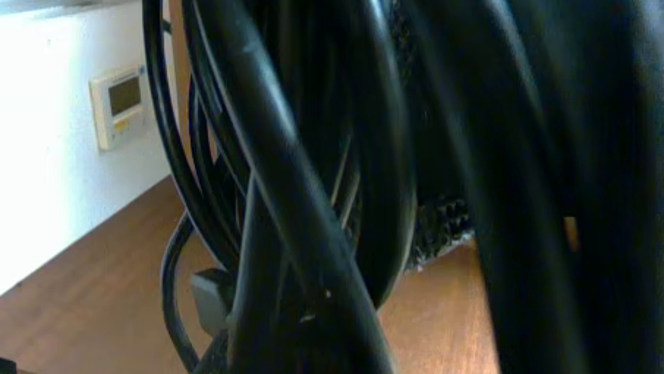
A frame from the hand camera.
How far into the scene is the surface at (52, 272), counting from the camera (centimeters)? Somewhere near 70.6 centimeters.
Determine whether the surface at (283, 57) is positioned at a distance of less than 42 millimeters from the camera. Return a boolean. False
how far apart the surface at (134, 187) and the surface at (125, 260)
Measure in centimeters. Around 19.5 centimeters.
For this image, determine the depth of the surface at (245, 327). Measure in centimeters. The depth is 7.9 centimeters.
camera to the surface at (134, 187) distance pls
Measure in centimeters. I'd estimate 89.7 centimeters.
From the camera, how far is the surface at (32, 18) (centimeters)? Approximately 60.8 centimeters.
